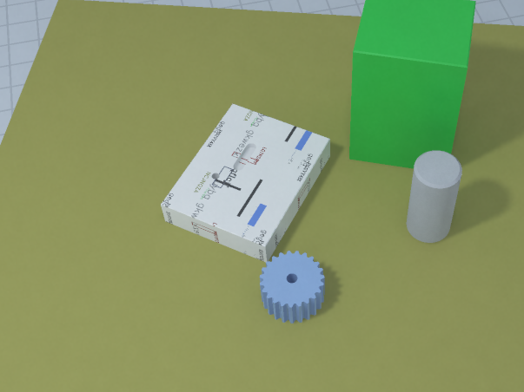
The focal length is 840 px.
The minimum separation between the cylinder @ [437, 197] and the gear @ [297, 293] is 6.3 cm.
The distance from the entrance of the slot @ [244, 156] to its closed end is 0.4 cm.
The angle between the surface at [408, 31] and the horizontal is 0°.
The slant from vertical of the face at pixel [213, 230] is 1°.
